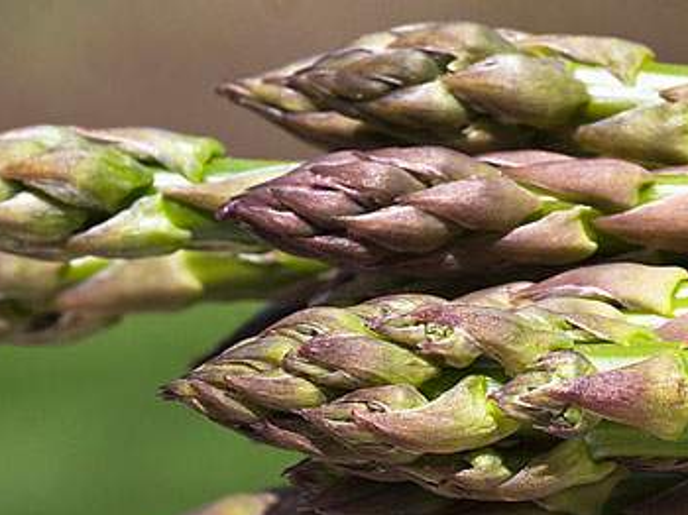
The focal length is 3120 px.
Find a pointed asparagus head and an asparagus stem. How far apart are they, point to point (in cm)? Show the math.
Pointed asparagus head: pixel (437, 85), depth ≈ 30.7 cm
Asparagus stem: pixel (685, 211), depth ≈ 29.6 cm
Difference across the image ≈ 2.7 cm
Depth difference = 30.7 - 29.6 = 1.1 cm
Total distance = √(difference across the image² + depth difference²) = √(2.7² + 1.1²) = 2.9 cm
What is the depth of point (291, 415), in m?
0.283
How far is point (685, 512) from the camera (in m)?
0.284
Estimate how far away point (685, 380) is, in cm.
27.0
